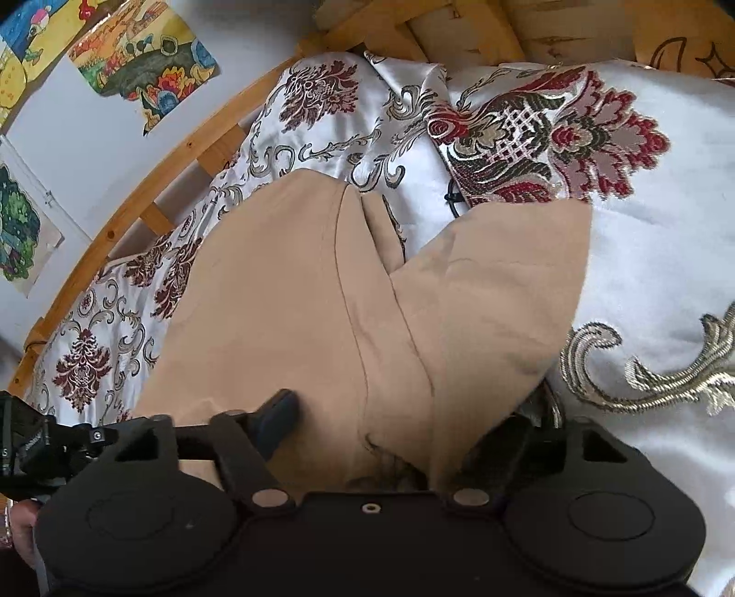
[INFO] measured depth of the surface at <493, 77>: 249 millimetres.
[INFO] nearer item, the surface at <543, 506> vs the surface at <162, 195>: The surface at <543, 506>.
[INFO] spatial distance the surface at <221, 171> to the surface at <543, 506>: 791 millimetres.
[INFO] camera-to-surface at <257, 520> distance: 50 millimetres.
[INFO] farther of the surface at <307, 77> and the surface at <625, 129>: The surface at <307, 77>.
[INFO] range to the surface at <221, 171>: 653 millimetres.
